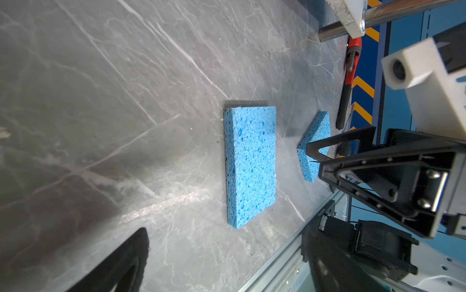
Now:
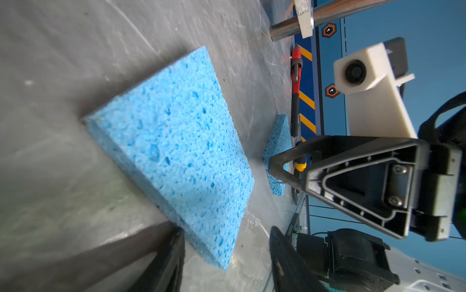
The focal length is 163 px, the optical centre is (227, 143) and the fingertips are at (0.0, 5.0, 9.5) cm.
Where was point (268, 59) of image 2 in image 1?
[313, 63]
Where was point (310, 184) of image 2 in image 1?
[325, 174]
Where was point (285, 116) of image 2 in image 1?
[326, 114]
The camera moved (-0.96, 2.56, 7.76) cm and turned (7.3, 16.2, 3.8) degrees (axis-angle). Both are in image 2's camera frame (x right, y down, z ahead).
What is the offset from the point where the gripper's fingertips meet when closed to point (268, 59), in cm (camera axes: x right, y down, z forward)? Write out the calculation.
Same point in image 1: (313, 63)
Lens distortion: small
With the camera's turn undone = (313, 63) rotated by (-7.3, -16.2, -3.8) degrees = (254, 90)
Parallax in y = 90 - 59 = 31 px
Pixels from centre = 90 - 143 = -53 px
Depth = (focal length · move down - pixels from centre · move ahead) / parallax = (163 · 2.56 - (-53) · 7.76) / 31 = (417.28 - (-411.28)) / 31 = 828.56 / 31 = 26.7 cm
Right of the camera ≈ 6.6 cm
Down from the camera ≈ -12.8 cm
Offset = (right, down, depth) - fingertips = (6.6, -12.8, 26.7) - (0.0, 5.0, 9.5) = (6.6, -17.8, 17.2) cm
Between the fingers? no
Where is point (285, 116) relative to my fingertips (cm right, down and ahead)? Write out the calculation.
Same point in image 1: (326, 114)
Lens distortion: small
With the camera's turn undone = (326, 114) rotated by (-7.3, -16.2, -3.8) degrees = (269, 133)
Parallax in y = 133 - 116 = 17 px
Pixels from centre = 133 - 143 = -10 px
Depth = (focal length · move down - pixels from centre · move ahead) / parallax = (163 · 2.56 - (-10) · 7.76) / 17 = (417.28 - (-77.6)) / 17 = 494.88 / 17 = 29.1 cm
Right of the camera ≈ 10.2 cm
Down from the camera ≈ -4.5 cm
Offset = (right, down, depth) - fingertips = (10.2, -4.5, 29.1) - (0.0, 5.0, 9.5) = (10.2, -9.5, 19.6) cm
Between the fingers? no
